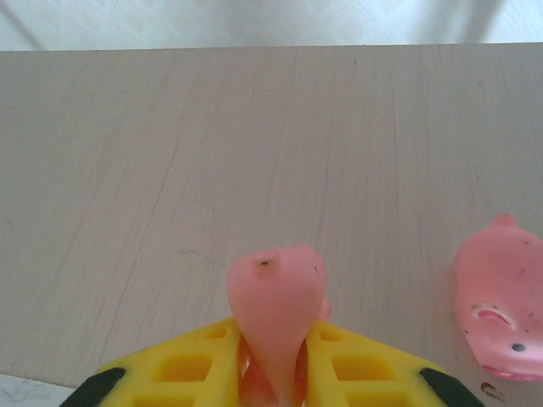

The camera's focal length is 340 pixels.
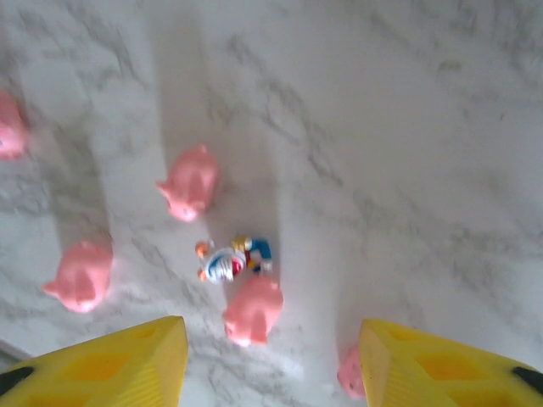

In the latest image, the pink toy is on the left.
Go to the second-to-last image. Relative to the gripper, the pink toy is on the right.
